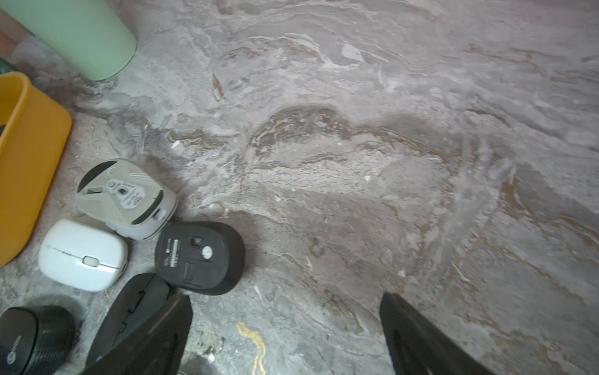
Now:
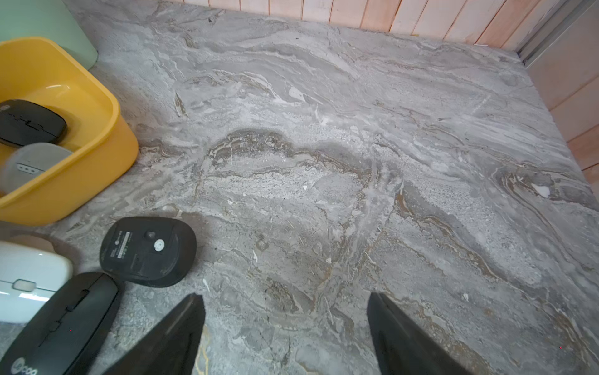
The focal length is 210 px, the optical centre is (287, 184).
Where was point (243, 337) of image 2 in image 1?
[301, 355]
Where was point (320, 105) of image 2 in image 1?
[385, 64]
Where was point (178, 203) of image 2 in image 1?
[224, 201]
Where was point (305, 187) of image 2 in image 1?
[368, 178]
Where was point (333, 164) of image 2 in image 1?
[406, 145]
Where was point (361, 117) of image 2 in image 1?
[445, 73]
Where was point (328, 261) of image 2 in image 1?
[400, 274]
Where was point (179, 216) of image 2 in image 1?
[225, 215]
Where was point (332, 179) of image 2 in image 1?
[404, 166]
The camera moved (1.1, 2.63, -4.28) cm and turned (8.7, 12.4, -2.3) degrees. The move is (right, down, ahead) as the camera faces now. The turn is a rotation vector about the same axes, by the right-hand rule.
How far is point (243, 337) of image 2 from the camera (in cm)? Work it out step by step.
In image 1: (301, 355)
Lens distortion: small, but non-square pixels can throw off triangulation
Depth by eye: about 19.5 cm
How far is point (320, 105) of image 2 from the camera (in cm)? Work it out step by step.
In image 1: (385, 64)
Lens distortion: small, but non-square pixels can throw off triangulation
Depth by eye: about 33.8 cm
